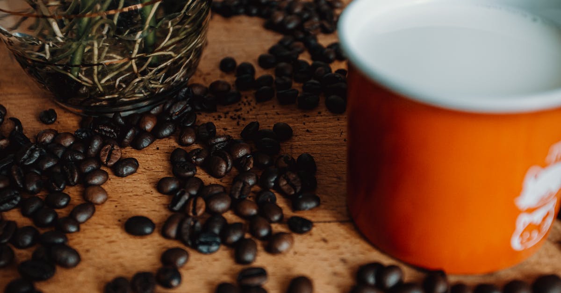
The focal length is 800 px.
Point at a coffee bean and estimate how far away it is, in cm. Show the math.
Location: (36, 270)
Opposite edges: (17, 268), (53, 271)
Size in pixels = √((53 - 17)² + (271 - 268)²) = 36 px
Real size ≈ 1.2 cm
Distance = focal length × real size / size in pixels = 800 × 1.2 / 36 = 26.7 cm
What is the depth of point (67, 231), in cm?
26.7
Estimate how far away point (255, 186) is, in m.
0.287
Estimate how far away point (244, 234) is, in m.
0.267
